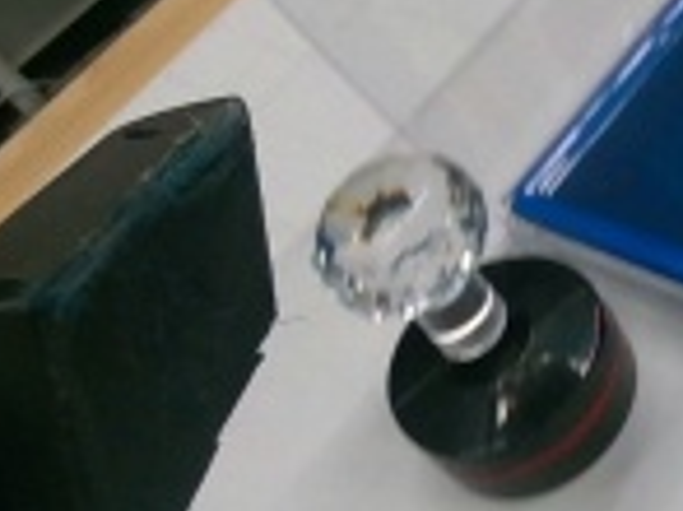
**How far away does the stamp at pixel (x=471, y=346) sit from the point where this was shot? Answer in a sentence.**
It's about 8.3 in away.

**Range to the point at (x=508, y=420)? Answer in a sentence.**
The depth is 8.1 in.

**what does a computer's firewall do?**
it filters network traffic to block connections that aren't allowed.

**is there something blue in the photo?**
yes, there's something shiny and blue at the right.

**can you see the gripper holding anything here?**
no, nothing can be seen in its grip.

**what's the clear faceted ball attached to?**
it's on top of a round, dark base.

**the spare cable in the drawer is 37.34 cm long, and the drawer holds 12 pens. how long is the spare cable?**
the spare cable is 37.34 cm long.

